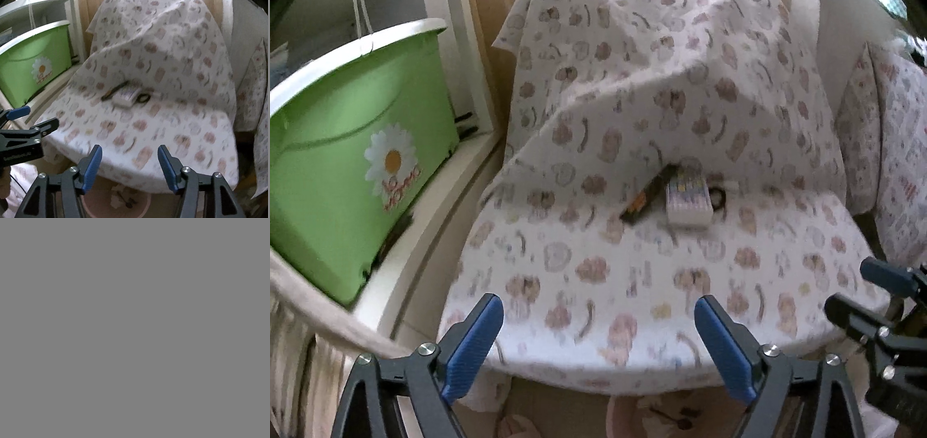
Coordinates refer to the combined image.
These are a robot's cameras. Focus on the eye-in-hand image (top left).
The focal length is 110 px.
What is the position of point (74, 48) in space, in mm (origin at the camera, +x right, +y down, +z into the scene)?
(-346, -363, 540)

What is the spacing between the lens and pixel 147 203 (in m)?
0.271

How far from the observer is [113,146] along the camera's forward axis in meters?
0.214

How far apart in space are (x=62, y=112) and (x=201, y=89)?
407 millimetres

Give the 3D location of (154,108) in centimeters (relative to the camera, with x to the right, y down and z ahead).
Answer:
(5.3, -0.1, 29.1)

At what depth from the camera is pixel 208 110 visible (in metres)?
0.280

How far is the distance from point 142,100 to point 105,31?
0.361m

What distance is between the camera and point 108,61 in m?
0.311

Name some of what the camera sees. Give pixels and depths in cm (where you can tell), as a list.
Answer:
- white pastel box (126, 98): 28.1 cm
- pink bin (97, 213)
- patterned sheet (148, 126): 25.0 cm
- patterned pillow (256, 96)
- small dark ring (143, 98)
- dark snack wrapper (114, 91): 32.5 cm

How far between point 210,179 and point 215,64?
1.063 feet

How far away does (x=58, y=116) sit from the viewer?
28.6cm

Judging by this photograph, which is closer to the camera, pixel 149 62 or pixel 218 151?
pixel 218 151

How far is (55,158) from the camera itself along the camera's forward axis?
38.3cm

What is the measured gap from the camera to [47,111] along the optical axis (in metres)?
0.304

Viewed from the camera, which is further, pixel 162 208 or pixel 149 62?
pixel 162 208

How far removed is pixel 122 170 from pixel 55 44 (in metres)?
0.567

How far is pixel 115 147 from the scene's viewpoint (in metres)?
0.213

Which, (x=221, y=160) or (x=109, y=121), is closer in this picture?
(x=221, y=160)
